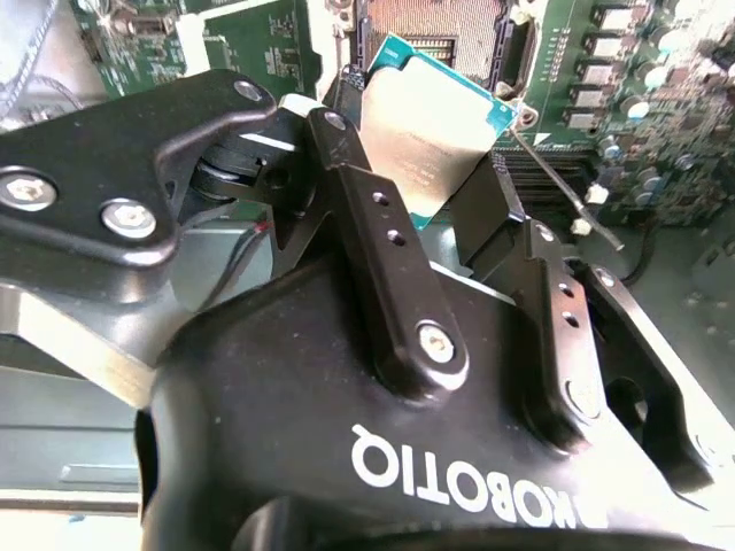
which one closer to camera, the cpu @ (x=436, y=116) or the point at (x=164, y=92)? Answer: Should be the point at (x=164, y=92).
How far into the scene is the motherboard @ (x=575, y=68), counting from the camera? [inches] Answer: It's roughly 7.4in from the lens.
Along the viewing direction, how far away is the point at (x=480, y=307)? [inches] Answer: 3.2in.
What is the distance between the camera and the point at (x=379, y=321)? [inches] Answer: That's 2.4in.
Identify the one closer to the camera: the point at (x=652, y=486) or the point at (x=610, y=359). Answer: the point at (x=652, y=486)
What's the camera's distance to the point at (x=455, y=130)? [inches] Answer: Its depth is about 5.2in.
